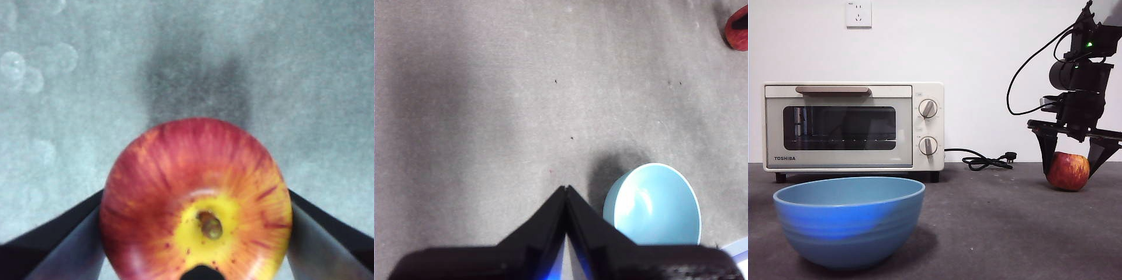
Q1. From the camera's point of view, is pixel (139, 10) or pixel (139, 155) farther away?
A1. pixel (139, 10)

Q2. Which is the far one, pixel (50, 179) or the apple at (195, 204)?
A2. pixel (50, 179)

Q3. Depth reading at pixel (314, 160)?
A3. around 5.8 inches

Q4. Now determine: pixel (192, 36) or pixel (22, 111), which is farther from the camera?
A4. pixel (22, 111)

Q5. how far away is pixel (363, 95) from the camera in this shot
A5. around 5.4 inches

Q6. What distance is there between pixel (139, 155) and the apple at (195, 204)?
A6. around 0.9 inches

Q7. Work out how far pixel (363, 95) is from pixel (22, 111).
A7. around 7.2 inches

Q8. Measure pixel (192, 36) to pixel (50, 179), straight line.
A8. around 4.6 inches

